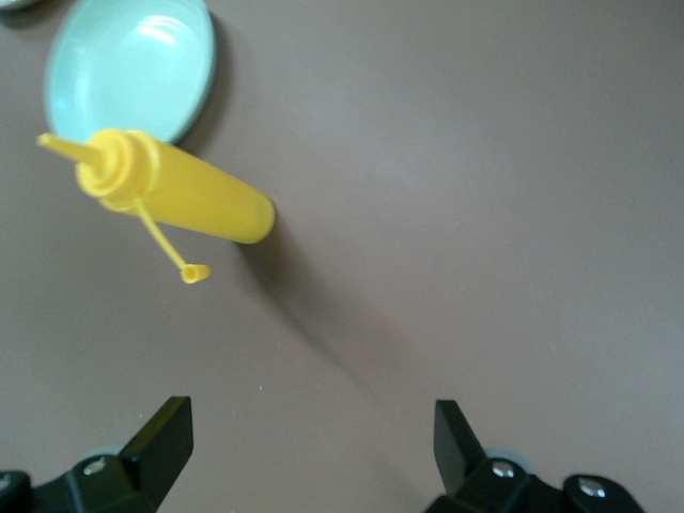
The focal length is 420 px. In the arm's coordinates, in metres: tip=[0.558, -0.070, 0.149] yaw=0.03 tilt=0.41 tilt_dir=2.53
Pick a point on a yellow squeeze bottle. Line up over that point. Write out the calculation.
Yellow squeeze bottle: pixel (139, 175)
Spot straight below the gripper: (395, 363)
Offset right in the image ≈ -0.106 m
Offset up in the image ≈ 0.111 m
Image right, in the arm's axes = (cos(yaw), sin(yaw)) = (cos(0.03), sin(0.03)) = (1.000, 0.030)
Image up, in the arm's axes = (-sin(yaw), cos(yaw)) = (-0.030, 1.000)
Move = offset right × image right + offset up × image up = -0.106 × (1.000, 0.030) + 0.111 × (-0.030, 1.000) = (-0.109, 0.108) m
New position = tip + move = (0.558, -0.070) + (-0.109, 0.108) = (0.449, 0.038) m
Length of the move = √((-0.109)² + 0.108²) = 0.153 m
Lined up before moving (within 0.02 m)? 0.153 ≥ 0.02, so no
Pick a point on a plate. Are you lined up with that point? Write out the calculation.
Plate: pixel (131, 63)
Spot straight below the gripper: (395, 363)
Offset right in the image ≈ -0.261 m
Offset up in the image ≈ 0.290 m
Image right, in the arm's axes = (cos(yaw), sin(yaw)) = (cos(0.03), sin(0.03)) = (1.000, 0.030)
Image up, in the arm's axes = (-sin(yaw), cos(yaw)) = (-0.030, 1.000)
Move = offset right × image right + offset up × image up = -0.261 × (1.000, 0.030) + 0.290 × (-0.030, 1.000) = (-0.270, 0.282) m
New position = tip + move = (0.558, -0.070) + (-0.270, 0.282) = (0.288, 0.212) m
Length of the move = √((-0.270)² + 0.282²) = 0.390 m
Lined up (within 0.02 m)? 0.390 ≥ 0.02, so no
